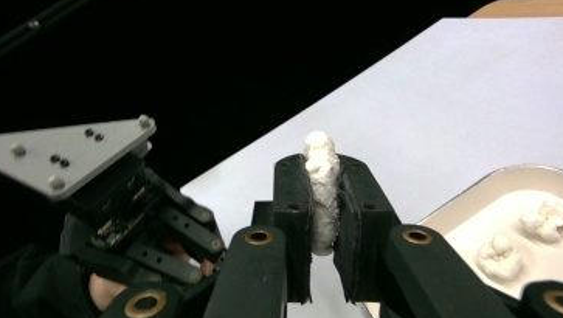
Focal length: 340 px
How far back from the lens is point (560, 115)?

26.2 centimetres.

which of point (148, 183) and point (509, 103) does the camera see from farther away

Point (509, 103).

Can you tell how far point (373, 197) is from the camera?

8.2 centimetres.

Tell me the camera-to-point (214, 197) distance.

45.2 centimetres.

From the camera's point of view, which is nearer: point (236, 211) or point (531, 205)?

Point (531, 205).

